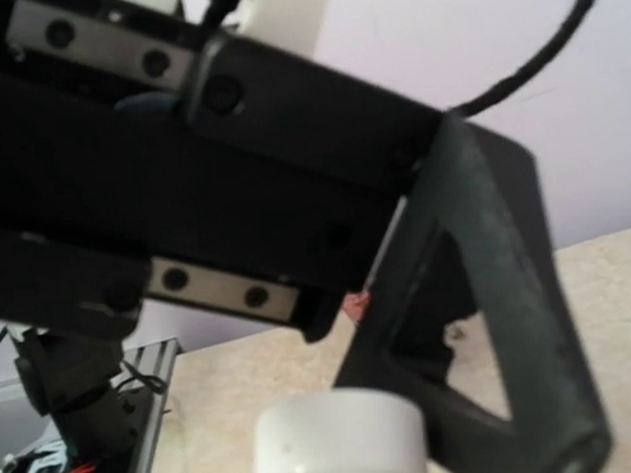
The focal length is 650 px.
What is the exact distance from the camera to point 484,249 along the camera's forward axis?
0.106 meters

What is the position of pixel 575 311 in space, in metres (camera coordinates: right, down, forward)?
(0.253, 0.073, 0.604)

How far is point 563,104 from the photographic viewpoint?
74.3 centimetres

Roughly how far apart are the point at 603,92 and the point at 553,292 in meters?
0.746

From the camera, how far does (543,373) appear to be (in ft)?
0.277

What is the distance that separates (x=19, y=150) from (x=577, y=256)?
0.696 m

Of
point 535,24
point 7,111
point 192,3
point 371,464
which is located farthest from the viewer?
point 535,24

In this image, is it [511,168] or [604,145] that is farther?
[604,145]

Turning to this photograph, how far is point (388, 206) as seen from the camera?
0.145 m

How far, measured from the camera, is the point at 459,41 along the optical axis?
27.93 inches

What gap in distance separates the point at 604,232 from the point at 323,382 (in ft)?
1.441

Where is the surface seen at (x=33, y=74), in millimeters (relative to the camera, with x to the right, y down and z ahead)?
(-56, -32, 123)

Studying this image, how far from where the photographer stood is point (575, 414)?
7.7 cm

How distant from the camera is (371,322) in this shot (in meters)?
0.142

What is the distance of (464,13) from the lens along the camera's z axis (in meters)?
0.701

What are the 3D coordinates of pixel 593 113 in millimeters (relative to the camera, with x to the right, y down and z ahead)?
(339, -151, 750)

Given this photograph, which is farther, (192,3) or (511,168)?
(192,3)

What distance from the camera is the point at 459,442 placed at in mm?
101

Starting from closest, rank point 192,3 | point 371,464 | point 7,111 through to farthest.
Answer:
point 371,464 < point 7,111 < point 192,3

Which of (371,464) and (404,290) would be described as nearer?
(371,464)

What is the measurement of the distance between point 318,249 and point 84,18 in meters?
0.069

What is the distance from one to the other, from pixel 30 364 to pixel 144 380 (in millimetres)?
147
